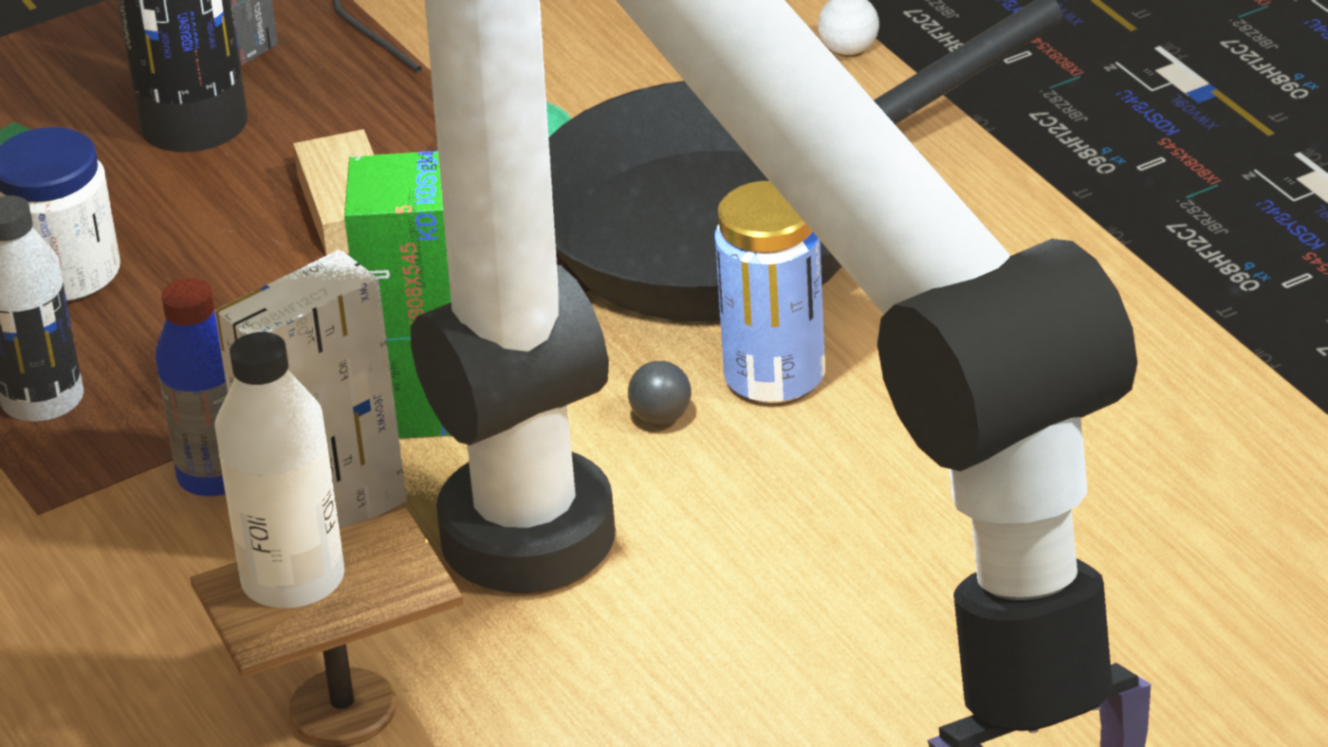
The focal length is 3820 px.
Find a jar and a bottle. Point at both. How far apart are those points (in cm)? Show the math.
Jar: at (64, 203), depth ≈ 245.6 cm
Bottle: at (277, 479), depth ≈ 204.7 cm
Gap in the image plane ≈ 24.4 cm
Depth gap = 245.6 - 204.7 = 40.9 cm
Distance = sqrt(gap in the image plane^2 + depth gap^2) = sqrt(24.4^2 + 40.9^2) = 47.6 cm
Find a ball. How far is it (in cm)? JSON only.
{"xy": [848, 26], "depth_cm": 266.0}
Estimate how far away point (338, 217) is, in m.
2.51
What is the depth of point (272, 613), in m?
2.10
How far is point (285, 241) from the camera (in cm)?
254.6
